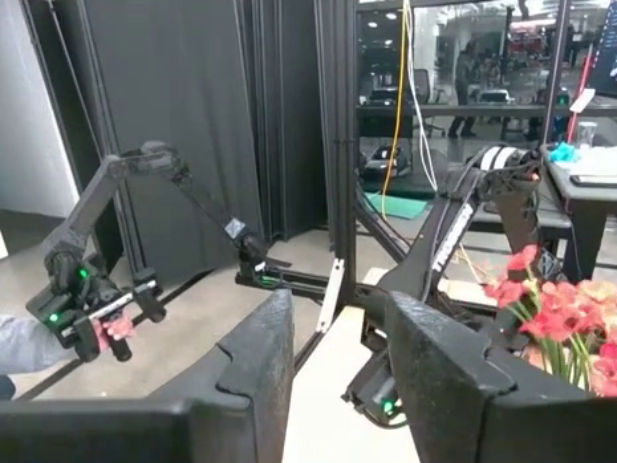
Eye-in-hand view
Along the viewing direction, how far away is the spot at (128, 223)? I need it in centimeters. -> about 250.1 cm
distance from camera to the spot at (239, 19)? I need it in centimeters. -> about 241.9 cm
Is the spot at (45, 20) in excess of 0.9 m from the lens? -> yes
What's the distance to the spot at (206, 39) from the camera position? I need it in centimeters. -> about 234.5 cm
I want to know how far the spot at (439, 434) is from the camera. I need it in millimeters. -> about 74 mm
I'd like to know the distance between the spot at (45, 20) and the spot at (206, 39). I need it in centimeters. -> about 88.8 cm
